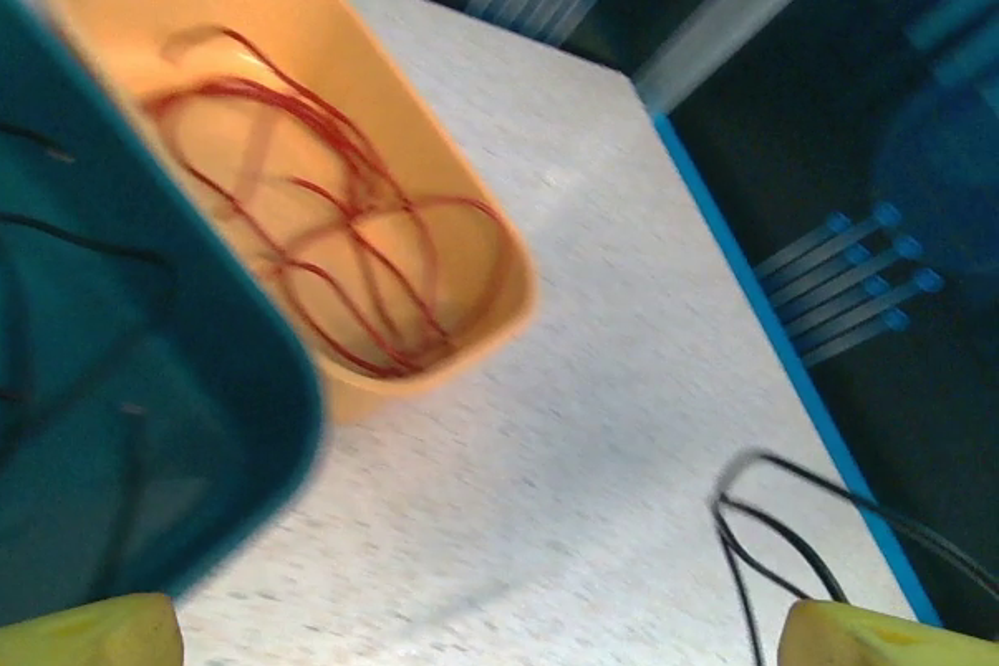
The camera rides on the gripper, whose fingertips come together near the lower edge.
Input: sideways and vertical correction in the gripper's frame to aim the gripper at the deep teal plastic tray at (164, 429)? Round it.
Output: Go 5 inches to the left and 2 inches down.
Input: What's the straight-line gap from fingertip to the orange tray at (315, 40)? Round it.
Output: The gap is 15 inches.
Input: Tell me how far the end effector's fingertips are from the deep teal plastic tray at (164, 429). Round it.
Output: 8 inches, roughly.
